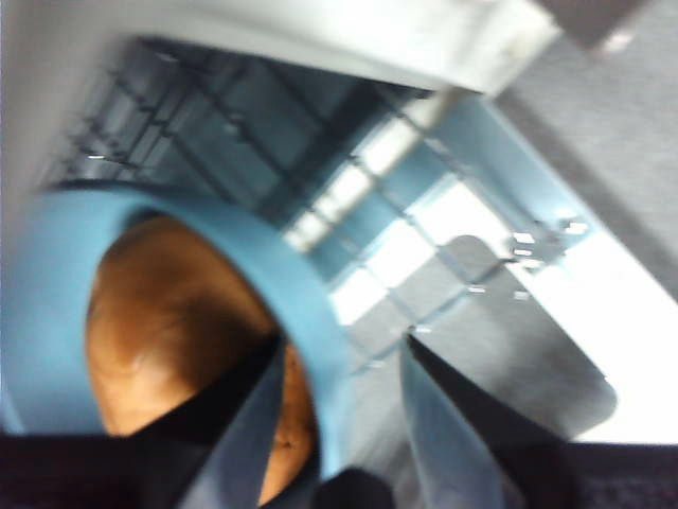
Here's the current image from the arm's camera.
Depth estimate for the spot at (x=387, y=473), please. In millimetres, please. Approximately 282 mm.
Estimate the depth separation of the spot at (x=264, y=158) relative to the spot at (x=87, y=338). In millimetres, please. Approximately 87 mm.
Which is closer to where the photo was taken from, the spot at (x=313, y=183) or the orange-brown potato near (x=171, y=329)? The orange-brown potato near (x=171, y=329).
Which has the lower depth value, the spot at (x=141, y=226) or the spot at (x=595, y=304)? The spot at (x=141, y=226).
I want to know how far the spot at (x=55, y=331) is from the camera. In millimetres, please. Approximately 163 mm.
